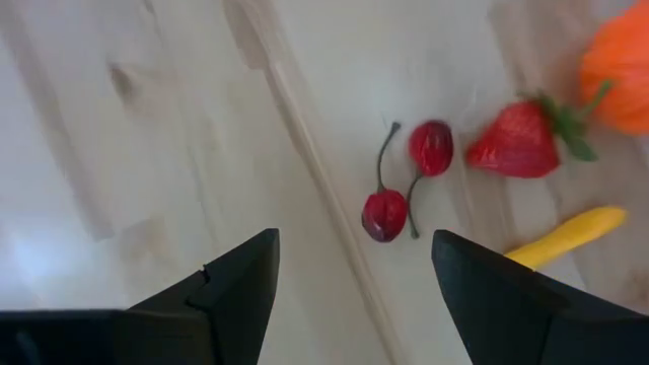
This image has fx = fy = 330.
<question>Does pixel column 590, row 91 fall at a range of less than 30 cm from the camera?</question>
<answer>Yes</answer>
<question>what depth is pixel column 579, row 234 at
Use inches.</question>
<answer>6 in</answer>
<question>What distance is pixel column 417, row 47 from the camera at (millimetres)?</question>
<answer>150 mm</answer>
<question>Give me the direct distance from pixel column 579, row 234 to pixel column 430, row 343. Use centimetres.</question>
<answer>9 cm</answer>
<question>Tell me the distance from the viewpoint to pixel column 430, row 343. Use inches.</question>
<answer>6 in</answer>
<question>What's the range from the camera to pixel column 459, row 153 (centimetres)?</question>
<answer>15 cm</answer>
